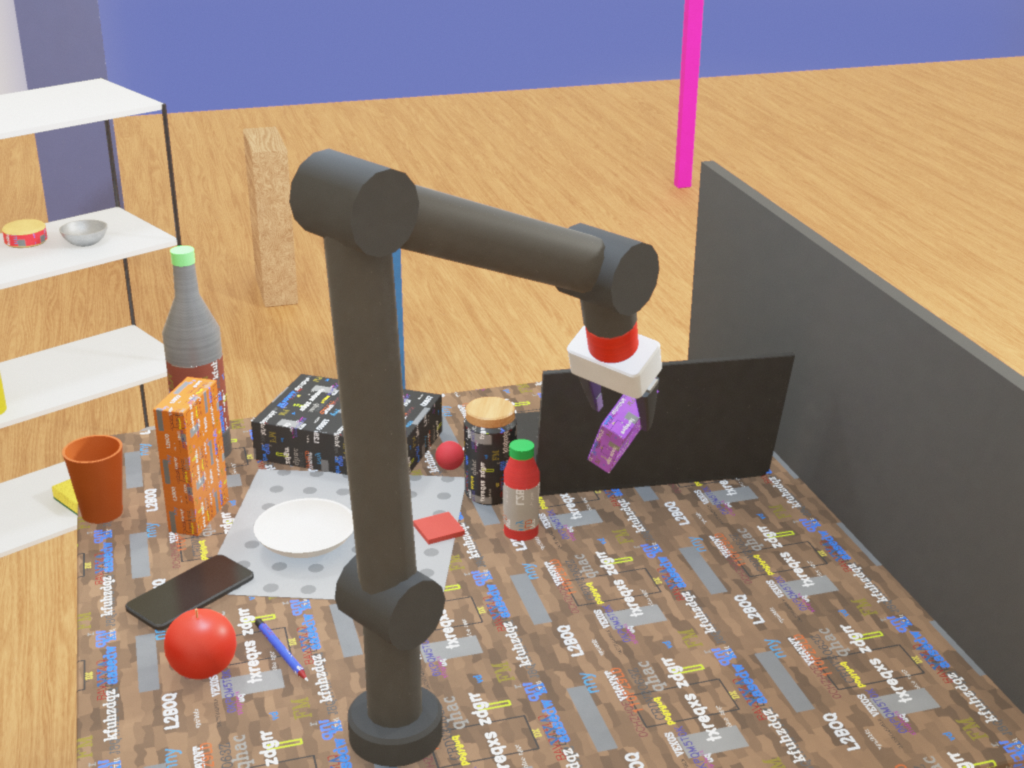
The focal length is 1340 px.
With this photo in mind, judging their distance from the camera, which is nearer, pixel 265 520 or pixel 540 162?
pixel 265 520

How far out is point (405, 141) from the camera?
547.0cm

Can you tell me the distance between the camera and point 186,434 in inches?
63.88

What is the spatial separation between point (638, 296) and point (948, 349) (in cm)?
38.7

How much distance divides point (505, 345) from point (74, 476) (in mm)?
2088

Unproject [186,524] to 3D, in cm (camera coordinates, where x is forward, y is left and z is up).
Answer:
(168.2, 40.9, -17.6)

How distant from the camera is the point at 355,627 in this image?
1.519 m

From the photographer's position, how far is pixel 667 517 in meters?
1.732

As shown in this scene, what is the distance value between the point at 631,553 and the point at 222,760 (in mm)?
570

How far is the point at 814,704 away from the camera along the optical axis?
140.3cm

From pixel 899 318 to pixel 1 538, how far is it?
200.0 cm

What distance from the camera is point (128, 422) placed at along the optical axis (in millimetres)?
3271

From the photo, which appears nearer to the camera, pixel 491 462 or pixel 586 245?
pixel 586 245

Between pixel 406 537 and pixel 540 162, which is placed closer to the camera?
pixel 406 537

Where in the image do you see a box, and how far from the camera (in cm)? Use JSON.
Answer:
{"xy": [191, 455], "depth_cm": 164.2}

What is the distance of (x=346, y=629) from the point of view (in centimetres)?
151.5

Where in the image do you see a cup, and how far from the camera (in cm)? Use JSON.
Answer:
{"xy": [96, 476], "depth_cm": 167.4}

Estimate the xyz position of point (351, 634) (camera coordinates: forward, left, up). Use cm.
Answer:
(150.7, 18.1, -28.2)

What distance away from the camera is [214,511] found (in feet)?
5.662
